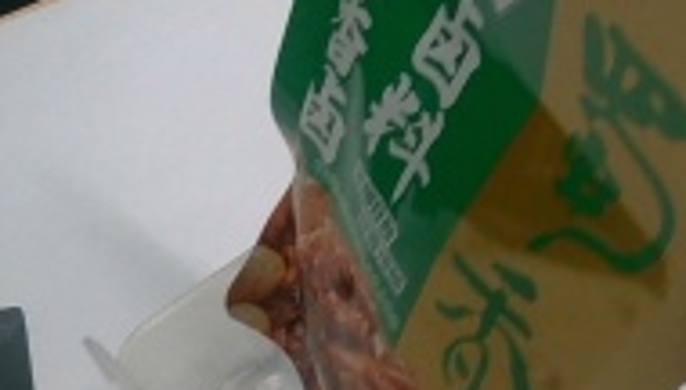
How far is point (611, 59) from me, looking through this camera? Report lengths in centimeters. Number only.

12.5

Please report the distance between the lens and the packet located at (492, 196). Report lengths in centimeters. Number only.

16.1

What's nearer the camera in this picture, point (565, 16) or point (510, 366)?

point (565, 16)

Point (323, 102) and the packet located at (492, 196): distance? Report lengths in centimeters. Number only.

7.7

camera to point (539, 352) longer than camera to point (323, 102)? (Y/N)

N

